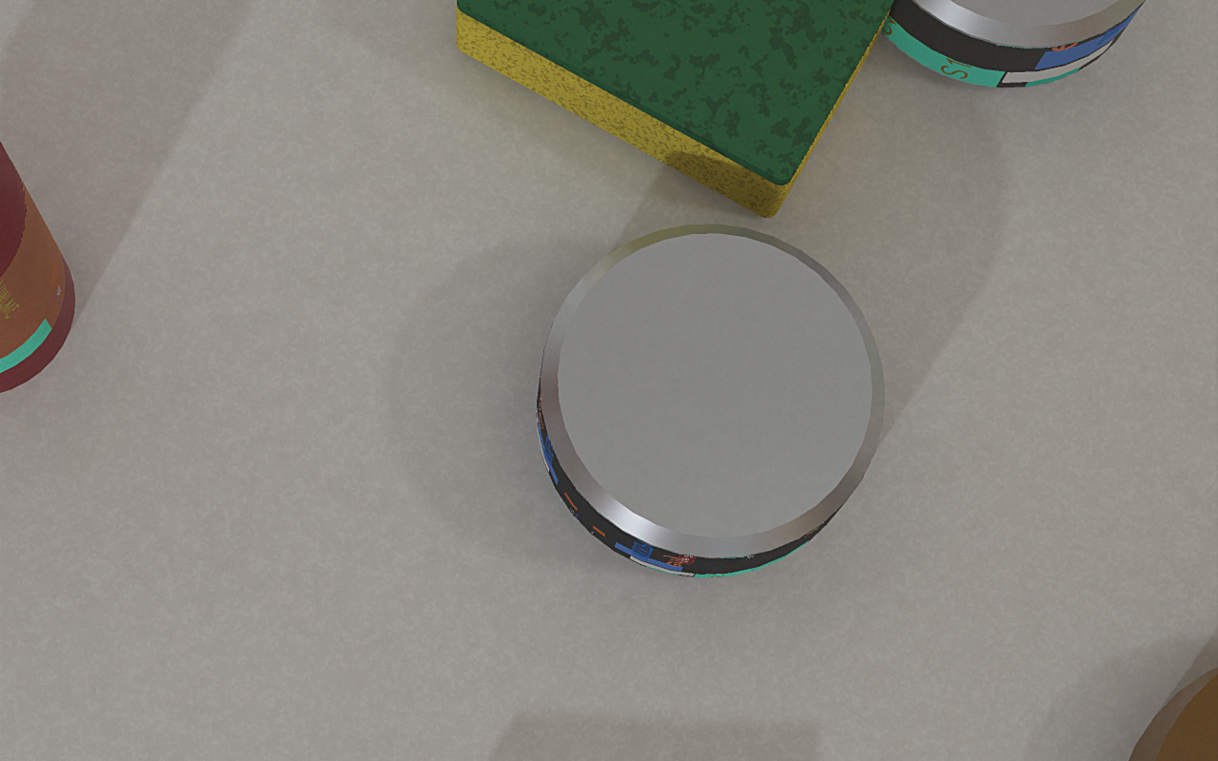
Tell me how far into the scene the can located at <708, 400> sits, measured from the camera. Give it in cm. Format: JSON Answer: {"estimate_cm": 50.3}
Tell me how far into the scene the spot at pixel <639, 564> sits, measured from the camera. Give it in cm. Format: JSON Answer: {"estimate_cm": 52.1}
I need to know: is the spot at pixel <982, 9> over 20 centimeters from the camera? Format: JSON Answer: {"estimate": true}
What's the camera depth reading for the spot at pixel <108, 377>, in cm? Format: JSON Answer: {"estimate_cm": 53.0}
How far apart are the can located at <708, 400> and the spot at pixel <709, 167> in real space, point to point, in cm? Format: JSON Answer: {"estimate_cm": 7.2}
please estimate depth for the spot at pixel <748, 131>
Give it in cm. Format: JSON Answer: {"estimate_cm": 52.8}
